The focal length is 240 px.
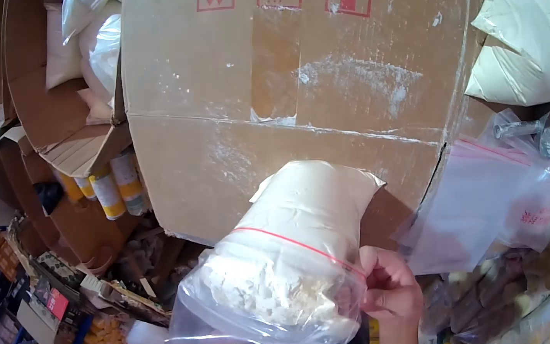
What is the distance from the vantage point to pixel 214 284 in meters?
0.185

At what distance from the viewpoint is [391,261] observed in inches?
7.71

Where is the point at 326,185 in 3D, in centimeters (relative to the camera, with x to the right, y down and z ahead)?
(5.3, 1.4, 24.0)

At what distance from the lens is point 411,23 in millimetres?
192

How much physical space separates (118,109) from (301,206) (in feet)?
1.148

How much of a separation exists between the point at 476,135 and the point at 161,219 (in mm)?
561

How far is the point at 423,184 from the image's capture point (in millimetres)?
298

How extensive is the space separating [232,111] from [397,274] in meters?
0.260

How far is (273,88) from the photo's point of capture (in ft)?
0.857

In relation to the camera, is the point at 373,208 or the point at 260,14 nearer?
the point at 260,14

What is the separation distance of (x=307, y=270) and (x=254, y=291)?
0.045 metres

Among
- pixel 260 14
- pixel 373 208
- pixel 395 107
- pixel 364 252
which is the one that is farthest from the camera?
pixel 373 208

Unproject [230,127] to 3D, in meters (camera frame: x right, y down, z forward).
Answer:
(-0.057, -0.055, 0.297)

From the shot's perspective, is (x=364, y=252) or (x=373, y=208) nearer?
(x=364, y=252)

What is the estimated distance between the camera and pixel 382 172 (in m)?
0.297

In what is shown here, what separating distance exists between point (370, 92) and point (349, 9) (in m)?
0.098

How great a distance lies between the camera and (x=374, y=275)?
8.04 inches

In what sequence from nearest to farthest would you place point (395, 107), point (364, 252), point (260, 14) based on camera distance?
point (364, 252) → point (260, 14) → point (395, 107)

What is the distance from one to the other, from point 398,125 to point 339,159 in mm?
87

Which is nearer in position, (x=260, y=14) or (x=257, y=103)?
(x=260, y=14)

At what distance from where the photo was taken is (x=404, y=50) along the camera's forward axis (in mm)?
211

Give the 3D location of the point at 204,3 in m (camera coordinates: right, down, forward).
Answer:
(-0.085, -0.192, 0.216)

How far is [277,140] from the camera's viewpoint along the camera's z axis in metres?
0.298
